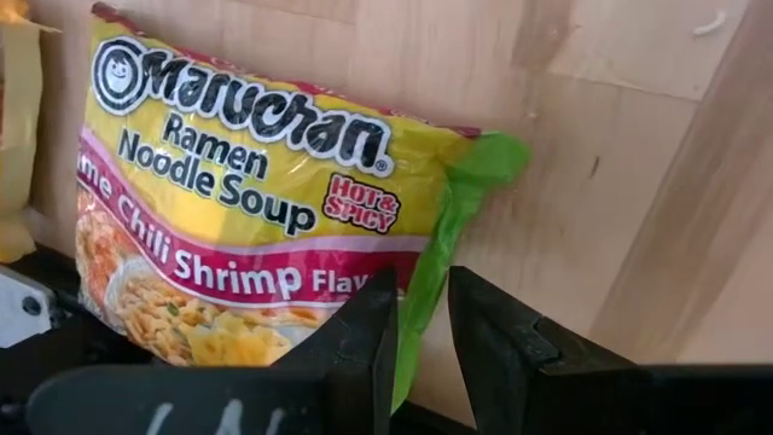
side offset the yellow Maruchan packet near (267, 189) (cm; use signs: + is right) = -4.1
